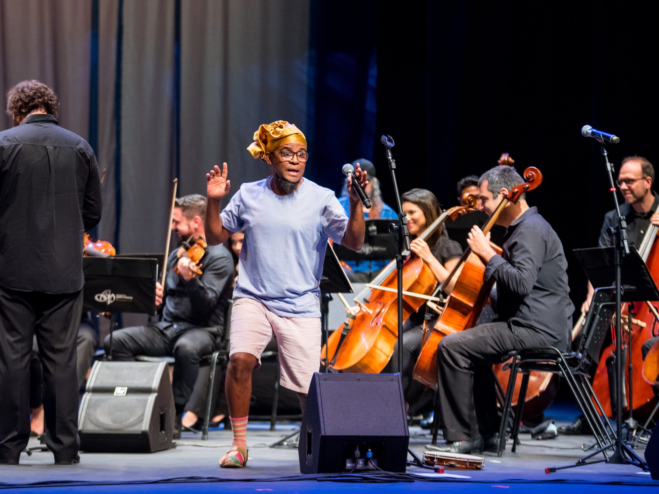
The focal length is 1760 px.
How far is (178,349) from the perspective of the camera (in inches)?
437

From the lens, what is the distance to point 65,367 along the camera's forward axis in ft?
26.0

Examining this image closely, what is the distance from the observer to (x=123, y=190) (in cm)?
1438

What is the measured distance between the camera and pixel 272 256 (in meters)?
7.85

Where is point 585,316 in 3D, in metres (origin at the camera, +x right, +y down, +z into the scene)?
(1.52, 0.41, 10.42)

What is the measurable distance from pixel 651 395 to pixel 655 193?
246 centimetres

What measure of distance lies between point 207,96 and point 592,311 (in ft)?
20.9

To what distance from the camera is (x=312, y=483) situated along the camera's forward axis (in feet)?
20.7

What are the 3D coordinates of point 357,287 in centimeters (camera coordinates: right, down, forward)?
(17, 25, 1065)

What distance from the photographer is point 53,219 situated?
25.6ft

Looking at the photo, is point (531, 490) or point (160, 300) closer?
point (531, 490)

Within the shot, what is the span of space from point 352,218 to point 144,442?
198cm

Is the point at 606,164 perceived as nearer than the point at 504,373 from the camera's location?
Yes

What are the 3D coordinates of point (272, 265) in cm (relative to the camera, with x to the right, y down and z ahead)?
(-25, 8, 783)

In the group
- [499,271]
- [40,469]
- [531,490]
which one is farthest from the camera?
[499,271]

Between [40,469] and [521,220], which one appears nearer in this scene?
[40,469]

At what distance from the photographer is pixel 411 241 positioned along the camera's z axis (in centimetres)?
977

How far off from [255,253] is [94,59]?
23.1ft

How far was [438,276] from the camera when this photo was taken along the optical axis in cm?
958

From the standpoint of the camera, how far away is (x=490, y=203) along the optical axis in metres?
9.44

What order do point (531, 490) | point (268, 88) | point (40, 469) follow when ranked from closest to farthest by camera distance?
point (531, 490) → point (40, 469) → point (268, 88)

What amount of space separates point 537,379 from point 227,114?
4.91m

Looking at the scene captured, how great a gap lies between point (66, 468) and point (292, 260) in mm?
1351
